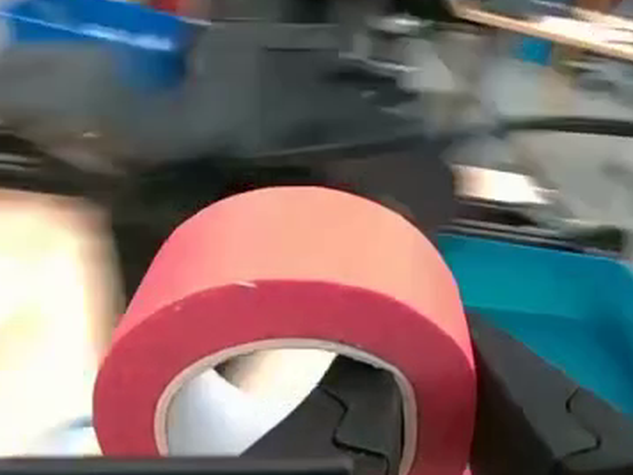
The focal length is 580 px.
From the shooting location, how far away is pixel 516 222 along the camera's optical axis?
61.3 cm

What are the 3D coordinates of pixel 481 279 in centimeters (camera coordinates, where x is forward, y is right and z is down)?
(51.0, 15.1, 3.8)

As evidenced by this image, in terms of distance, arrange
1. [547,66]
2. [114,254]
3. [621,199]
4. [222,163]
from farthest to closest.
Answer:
[547,66] > [621,199] > [114,254] > [222,163]

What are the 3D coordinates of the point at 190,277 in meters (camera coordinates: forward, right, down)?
(0.084, -0.018, 0.006)

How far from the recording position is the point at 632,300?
0.496 m

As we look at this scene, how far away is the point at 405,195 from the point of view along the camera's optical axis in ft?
0.609

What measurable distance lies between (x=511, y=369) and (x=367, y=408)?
0.075 feet

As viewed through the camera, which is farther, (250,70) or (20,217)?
(20,217)

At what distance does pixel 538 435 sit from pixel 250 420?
72mm

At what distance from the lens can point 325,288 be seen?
3.09 inches

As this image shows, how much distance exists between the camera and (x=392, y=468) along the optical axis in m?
0.060

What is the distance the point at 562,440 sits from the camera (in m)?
0.058

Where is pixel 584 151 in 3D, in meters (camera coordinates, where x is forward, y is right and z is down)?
(3.291, 1.610, -0.517)

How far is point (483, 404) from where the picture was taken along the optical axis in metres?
0.079

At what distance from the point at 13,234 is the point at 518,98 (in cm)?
367.6

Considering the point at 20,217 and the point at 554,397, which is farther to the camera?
the point at 20,217

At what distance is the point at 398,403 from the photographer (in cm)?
7.1

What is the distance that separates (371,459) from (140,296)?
1.95 inches

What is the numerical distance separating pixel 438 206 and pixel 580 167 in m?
3.268

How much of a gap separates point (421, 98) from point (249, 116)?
0.058 m

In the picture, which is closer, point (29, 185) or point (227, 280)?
point (227, 280)

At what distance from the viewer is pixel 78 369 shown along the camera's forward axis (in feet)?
1.238

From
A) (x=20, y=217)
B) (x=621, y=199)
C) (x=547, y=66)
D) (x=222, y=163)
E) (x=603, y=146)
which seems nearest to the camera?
(x=222, y=163)
